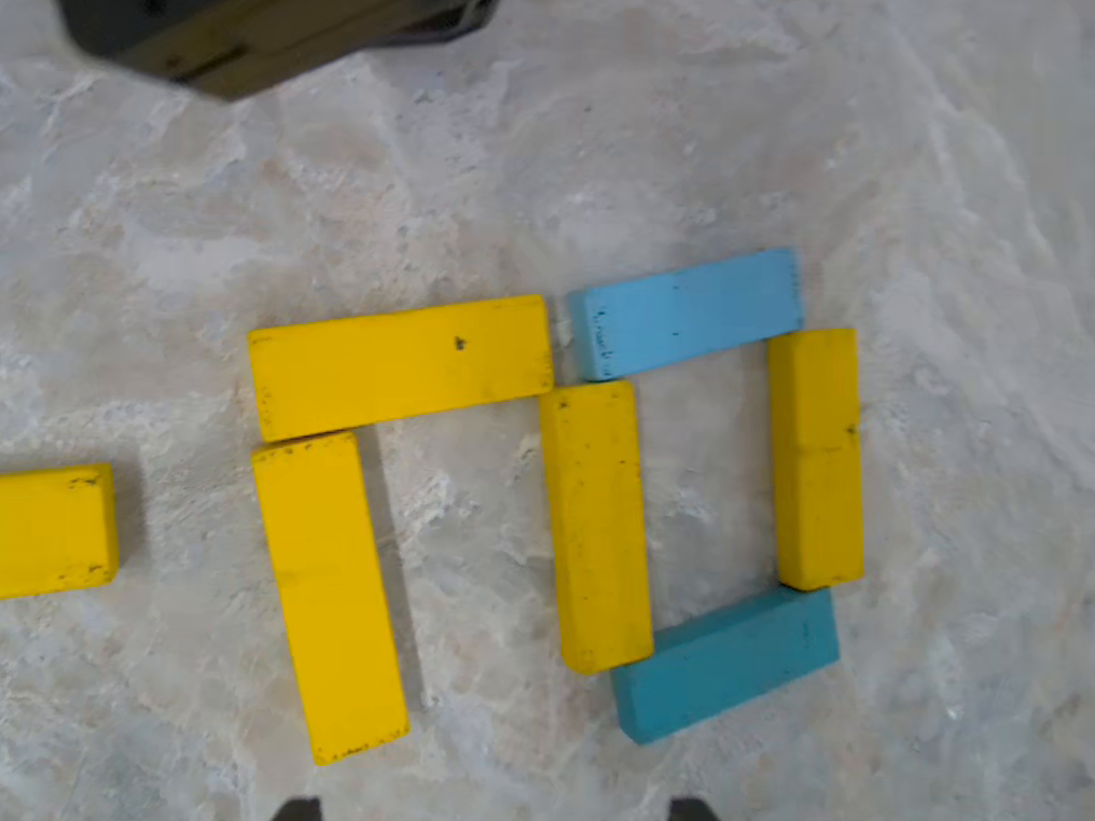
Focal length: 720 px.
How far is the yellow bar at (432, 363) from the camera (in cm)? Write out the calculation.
Actual size ≈ 9.0 cm
Edges: (256, 386), (550, 349)
Apparent size = √((550 − 256)² + (386 − 349)²) = 296 px
Depth = focal length × actual size ÷ apparent size = 720 × 9.0 ÷ 296 = 21.9 cm
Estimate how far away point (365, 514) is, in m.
0.217
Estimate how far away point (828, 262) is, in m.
0.287
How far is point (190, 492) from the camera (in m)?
0.214
